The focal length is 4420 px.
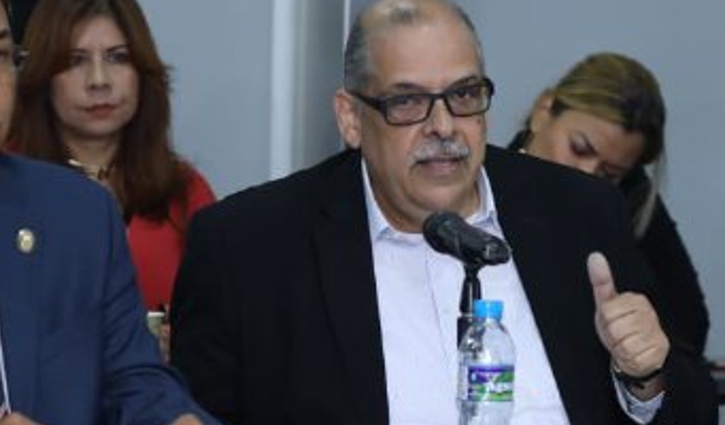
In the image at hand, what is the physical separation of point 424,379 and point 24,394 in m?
0.72

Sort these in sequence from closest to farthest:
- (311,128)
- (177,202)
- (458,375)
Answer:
(458,375), (177,202), (311,128)

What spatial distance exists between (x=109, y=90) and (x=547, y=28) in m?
2.70

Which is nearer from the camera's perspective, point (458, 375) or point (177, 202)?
point (458, 375)

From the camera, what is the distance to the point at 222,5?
11.4m

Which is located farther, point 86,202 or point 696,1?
point 696,1

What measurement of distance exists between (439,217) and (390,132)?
125 cm

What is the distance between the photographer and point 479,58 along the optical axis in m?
6.74

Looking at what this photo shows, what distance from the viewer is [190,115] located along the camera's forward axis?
11384mm

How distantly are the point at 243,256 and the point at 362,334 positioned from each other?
31 centimetres

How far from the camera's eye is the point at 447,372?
21.4 ft

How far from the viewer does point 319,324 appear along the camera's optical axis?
21.7 ft

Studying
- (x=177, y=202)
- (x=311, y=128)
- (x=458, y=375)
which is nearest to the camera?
(x=458, y=375)

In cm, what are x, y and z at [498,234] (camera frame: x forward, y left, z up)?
(675, -21, -3)

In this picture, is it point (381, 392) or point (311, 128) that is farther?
point (311, 128)

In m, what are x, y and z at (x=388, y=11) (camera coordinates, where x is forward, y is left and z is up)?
(6.75, -0.04, 0.31)

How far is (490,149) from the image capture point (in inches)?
277

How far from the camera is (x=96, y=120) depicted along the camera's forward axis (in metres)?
9.54

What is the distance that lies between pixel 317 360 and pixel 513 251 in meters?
0.38

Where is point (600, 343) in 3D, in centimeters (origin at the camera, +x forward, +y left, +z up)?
(661, -36, -20)

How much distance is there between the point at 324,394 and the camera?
652cm

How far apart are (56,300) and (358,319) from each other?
21.8 inches

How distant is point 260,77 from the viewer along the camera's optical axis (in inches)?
451
